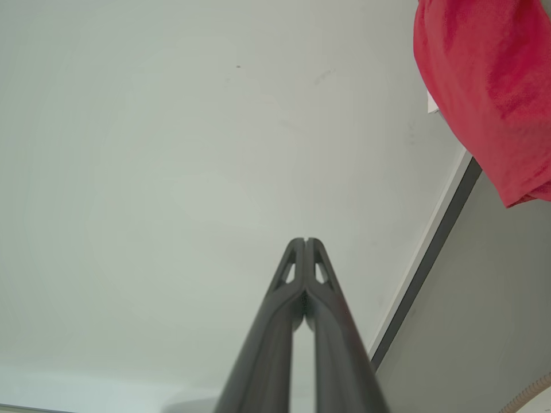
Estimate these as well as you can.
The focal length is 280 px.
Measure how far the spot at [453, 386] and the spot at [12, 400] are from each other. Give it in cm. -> approx. 146.6 centimetres
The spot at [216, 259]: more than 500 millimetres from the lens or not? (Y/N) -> Y
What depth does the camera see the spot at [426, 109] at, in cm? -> approx. 58.6 centimetres
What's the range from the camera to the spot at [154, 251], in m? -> approx. 0.749 metres
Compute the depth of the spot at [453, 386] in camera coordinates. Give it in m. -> approx. 0.575 metres
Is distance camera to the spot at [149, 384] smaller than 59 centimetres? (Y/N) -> N
